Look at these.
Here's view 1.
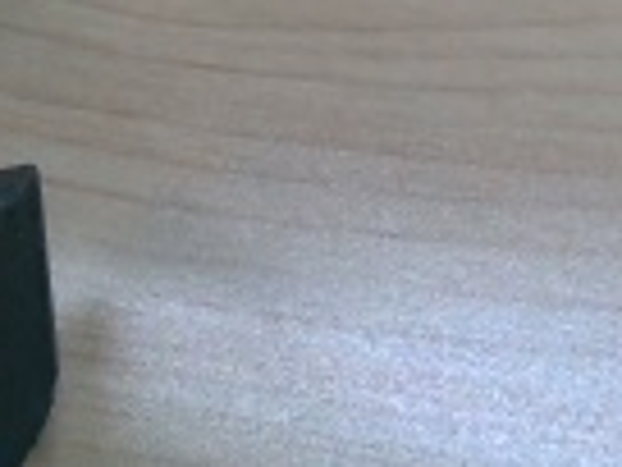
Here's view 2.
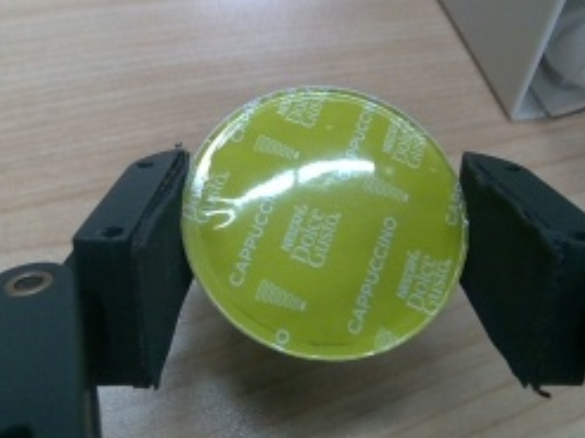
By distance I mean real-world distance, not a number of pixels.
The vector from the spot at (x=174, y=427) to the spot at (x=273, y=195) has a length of 0.060m.
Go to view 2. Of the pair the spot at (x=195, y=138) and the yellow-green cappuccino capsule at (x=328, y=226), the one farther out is the spot at (x=195, y=138).
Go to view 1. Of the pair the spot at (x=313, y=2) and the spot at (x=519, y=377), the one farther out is the spot at (x=313, y=2).
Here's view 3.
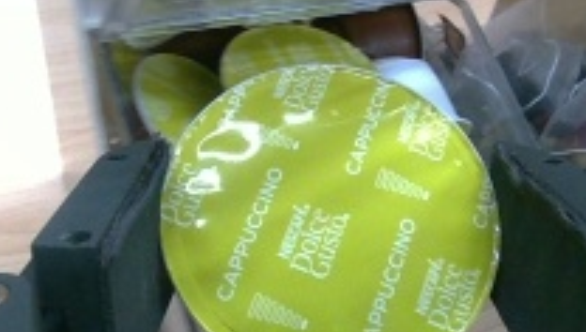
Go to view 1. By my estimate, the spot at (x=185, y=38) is 0.123m from the camera.
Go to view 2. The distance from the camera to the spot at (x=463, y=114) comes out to 0.163m.
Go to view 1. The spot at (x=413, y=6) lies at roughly 0.124m from the camera.
